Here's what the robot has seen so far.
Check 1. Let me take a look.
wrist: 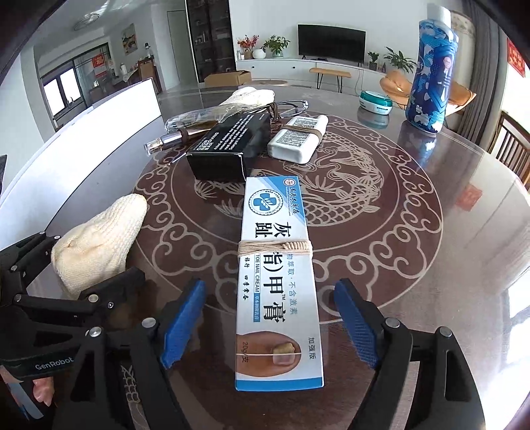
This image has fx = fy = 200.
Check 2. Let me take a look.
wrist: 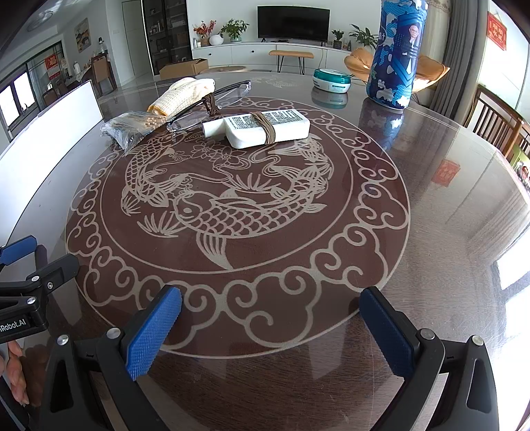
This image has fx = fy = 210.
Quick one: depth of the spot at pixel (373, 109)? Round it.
approximately 29 centimeters
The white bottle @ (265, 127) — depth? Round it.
approximately 19 centimeters
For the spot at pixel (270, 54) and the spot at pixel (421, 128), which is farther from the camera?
the spot at pixel (270, 54)
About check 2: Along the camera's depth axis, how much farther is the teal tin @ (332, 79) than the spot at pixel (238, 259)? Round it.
approximately 18 centimeters
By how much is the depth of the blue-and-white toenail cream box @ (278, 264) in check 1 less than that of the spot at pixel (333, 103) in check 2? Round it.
18 centimeters
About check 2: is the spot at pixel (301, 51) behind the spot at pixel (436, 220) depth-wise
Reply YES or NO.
YES
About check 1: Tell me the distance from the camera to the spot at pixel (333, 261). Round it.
approximately 13 centimeters
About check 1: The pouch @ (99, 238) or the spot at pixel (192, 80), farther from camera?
the spot at pixel (192, 80)
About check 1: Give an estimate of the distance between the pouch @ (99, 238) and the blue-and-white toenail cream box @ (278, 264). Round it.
approximately 13 centimeters
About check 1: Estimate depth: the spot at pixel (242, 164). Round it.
approximately 17 centimeters
